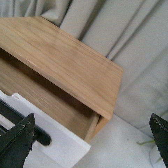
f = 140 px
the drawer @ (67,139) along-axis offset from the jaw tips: 5.9 cm
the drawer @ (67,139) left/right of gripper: left
